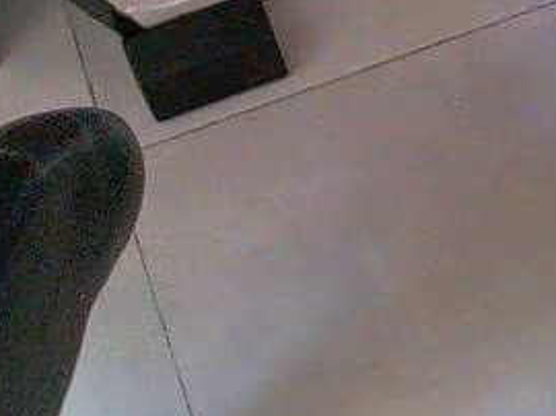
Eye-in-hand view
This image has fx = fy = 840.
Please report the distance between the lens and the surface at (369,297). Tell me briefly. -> Relative to the camera, the surface at (369,297) sits at a depth of 0.647 metres.
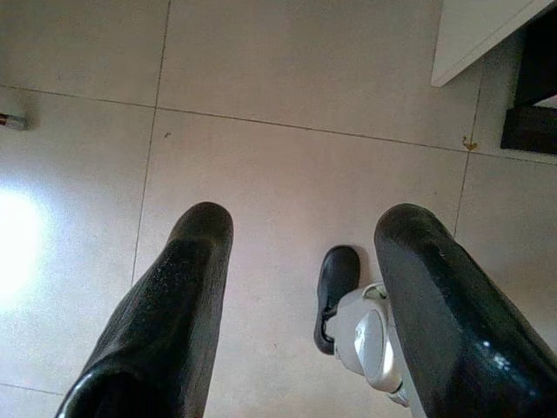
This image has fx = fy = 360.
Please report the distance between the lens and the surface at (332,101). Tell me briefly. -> Relative to the camera, the surface at (332,101) sits at a depth of 0.636 metres.
